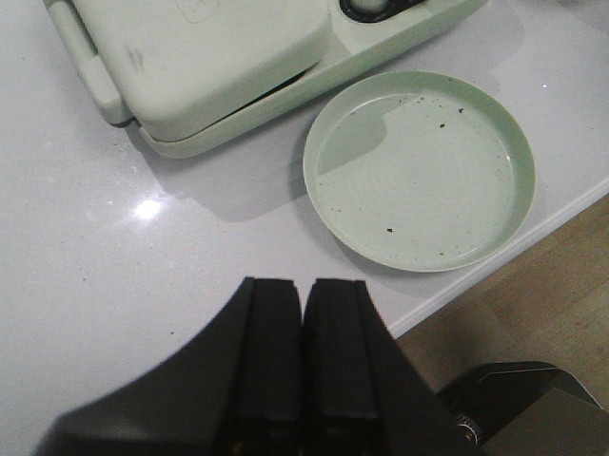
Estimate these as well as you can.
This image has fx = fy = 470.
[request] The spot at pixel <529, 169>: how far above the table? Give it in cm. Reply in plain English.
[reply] It's 1.6 cm up.
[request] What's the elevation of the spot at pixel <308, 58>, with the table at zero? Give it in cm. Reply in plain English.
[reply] Its height is 8.2 cm.
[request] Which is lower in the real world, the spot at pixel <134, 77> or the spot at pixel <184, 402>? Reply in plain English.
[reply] It's the spot at pixel <134, 77>.
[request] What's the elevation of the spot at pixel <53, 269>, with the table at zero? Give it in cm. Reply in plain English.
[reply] Its height is 0.0 cm.
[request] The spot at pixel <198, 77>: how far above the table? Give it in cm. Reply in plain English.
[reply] It's 9.7 cm up.
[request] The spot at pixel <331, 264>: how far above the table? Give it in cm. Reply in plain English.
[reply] It's 0.0 cm up.
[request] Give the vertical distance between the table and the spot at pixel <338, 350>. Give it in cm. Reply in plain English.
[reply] Its height is 26.7 cm.
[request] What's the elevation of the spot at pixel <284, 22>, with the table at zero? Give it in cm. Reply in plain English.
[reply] It's 10.3 cm up.
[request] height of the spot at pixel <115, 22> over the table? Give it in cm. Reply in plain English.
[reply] It's 9.8 cm up.
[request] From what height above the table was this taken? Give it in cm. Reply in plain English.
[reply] It's 35.7 cm up.
